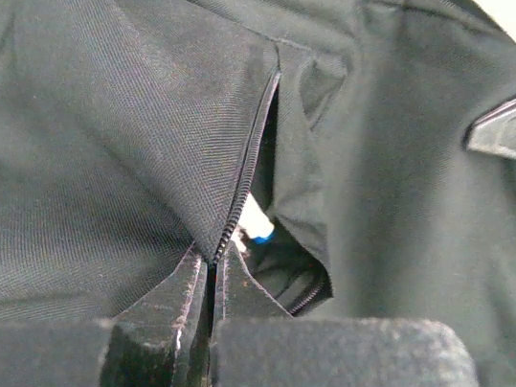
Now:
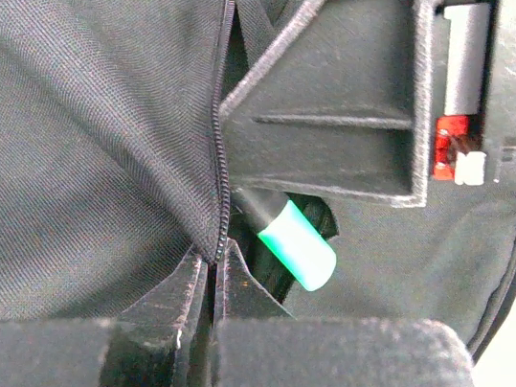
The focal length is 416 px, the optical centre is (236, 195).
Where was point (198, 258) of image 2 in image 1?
on the gripper
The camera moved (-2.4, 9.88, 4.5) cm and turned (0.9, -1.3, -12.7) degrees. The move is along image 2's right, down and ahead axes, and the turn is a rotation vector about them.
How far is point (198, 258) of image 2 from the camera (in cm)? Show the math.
In image 1: it moves with the camera, so can't triangulate
Depth by eye ~ 12.1 cm
